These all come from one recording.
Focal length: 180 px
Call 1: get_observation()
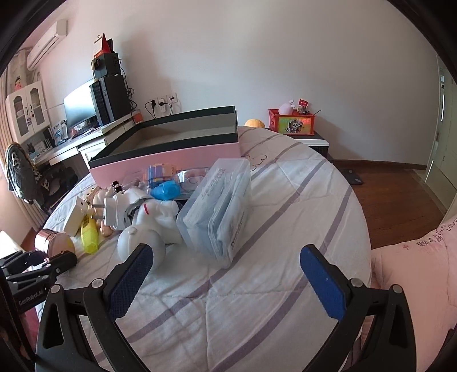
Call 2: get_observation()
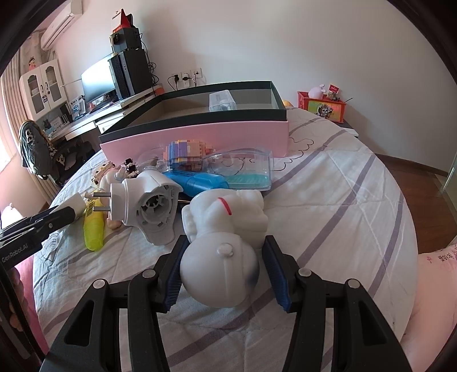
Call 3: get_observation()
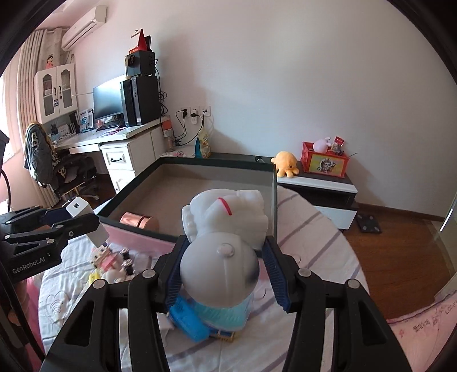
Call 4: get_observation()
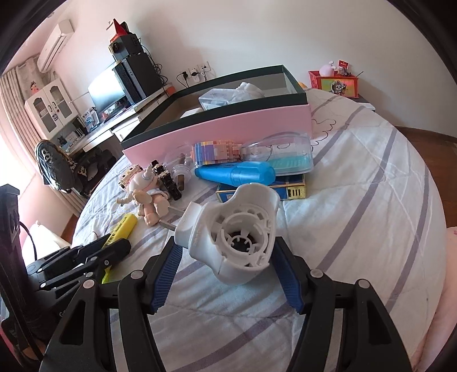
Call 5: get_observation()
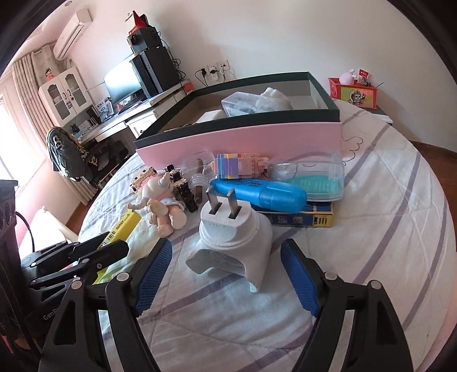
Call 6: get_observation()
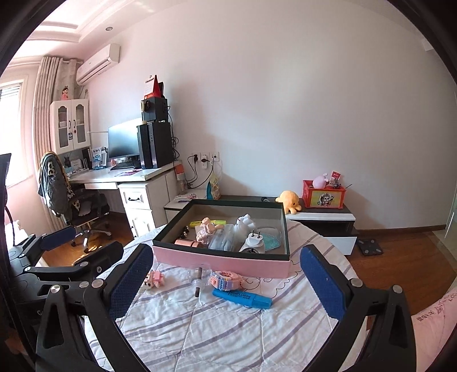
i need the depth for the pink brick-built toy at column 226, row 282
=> 267 mm
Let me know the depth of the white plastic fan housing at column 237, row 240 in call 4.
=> 92 mm
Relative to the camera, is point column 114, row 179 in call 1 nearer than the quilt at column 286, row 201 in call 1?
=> No
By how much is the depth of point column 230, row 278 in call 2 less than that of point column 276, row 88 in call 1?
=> 1084 mm
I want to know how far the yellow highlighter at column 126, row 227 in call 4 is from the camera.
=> 170 mm
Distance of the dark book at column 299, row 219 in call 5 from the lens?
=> 126 mm
